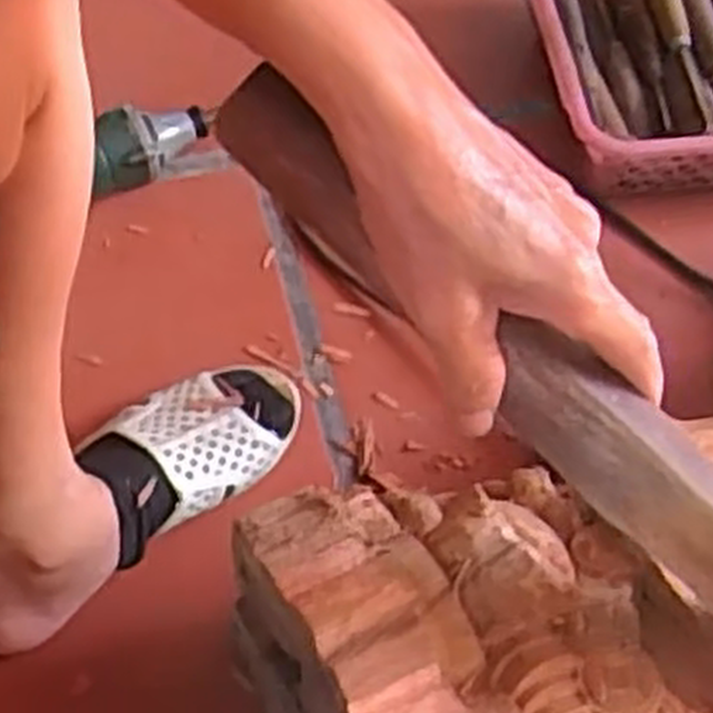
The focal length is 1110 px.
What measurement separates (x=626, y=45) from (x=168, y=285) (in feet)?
1.284

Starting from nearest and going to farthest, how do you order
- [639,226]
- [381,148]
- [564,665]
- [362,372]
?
[381,148], [564,665], [362,372], [639,226]

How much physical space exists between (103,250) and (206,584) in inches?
10.49

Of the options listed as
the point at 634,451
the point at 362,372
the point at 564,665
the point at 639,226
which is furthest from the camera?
the point at 639,226

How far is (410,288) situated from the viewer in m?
0.350

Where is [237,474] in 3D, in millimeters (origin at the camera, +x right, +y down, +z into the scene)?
(-73, 72, 678)

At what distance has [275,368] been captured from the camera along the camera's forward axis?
75.2 centimetres

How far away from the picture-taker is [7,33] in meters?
0.364

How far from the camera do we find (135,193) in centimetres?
82.3

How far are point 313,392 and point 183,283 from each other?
0.125 metres

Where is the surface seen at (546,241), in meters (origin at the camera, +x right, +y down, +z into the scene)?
(0.060, -0.036, 0.351)

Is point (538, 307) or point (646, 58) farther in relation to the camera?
point (646, 58)

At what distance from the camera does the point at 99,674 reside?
64.5 cm

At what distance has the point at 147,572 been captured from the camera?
0.666 metres

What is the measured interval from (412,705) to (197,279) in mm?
432

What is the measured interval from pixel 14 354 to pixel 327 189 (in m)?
0.179

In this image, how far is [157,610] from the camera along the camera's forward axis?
661 millimetres

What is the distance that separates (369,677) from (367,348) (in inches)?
14.28

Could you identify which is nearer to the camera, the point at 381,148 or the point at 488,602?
the point at 381,148

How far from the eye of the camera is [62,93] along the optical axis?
39.7cm

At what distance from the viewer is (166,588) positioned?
665mm

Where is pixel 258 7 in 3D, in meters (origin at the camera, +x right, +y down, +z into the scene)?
(-0.028, -0.101, 0.326)

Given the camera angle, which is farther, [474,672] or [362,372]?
[362,372]
